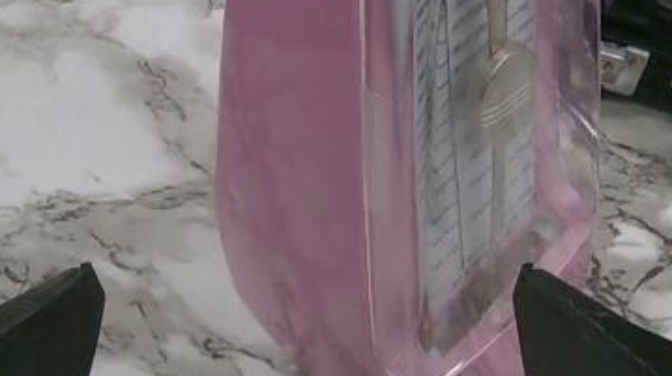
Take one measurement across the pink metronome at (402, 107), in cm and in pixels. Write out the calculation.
True size ≈ 9.2 cm
Edge pixels: (219, 107), (596, 107)
Size in the image = 596 − 219 = 377 px
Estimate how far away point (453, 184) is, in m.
0.159
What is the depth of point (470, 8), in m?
0.124
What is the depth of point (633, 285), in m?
0.268
